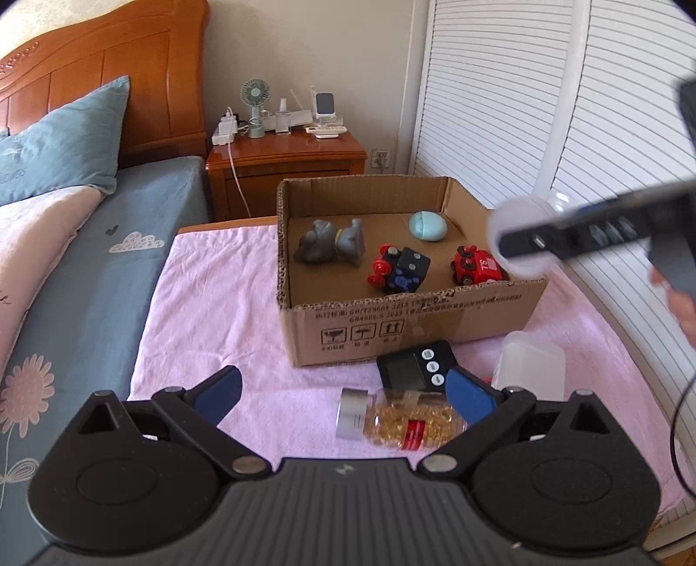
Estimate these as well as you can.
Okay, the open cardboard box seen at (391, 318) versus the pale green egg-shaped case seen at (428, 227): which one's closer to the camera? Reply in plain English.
The nearer to the camera, of the open cardboard box seen at (391, 318) and the pale green egg-shaped case seen at (428, 227), is the open cardboard box.
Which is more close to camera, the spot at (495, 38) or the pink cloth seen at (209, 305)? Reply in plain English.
Comparing the spot at (495, 38) and the pink cloth seen at (209, 305), the smaller distance from the camera belongs to the pink cloth seen at (209, 305).
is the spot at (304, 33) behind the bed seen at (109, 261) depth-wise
yes
